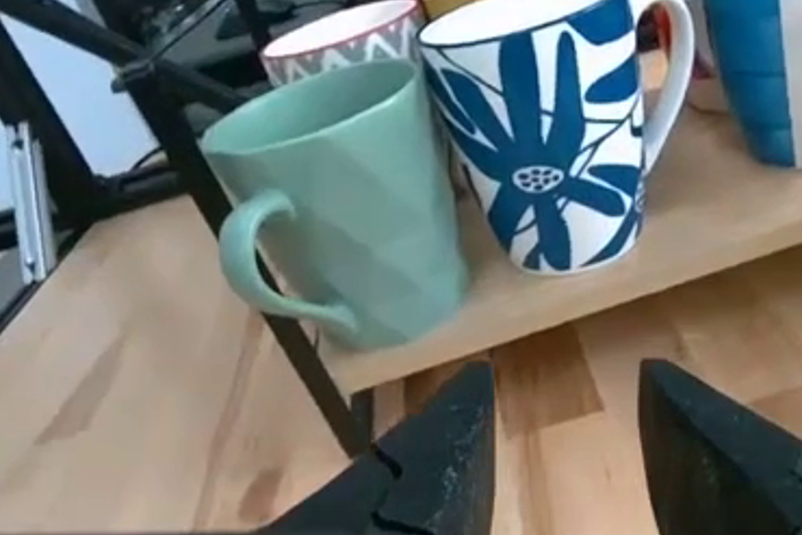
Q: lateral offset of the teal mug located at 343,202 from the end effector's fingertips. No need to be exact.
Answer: Left: 0.07 meters.
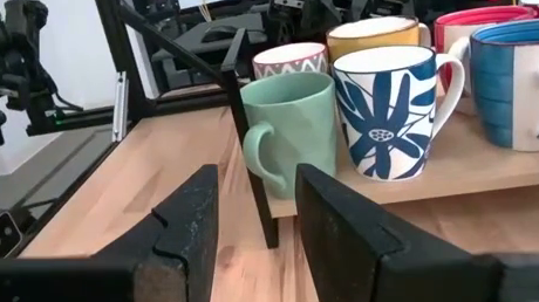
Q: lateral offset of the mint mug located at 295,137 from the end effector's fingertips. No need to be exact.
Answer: Right: 0.05 meters.
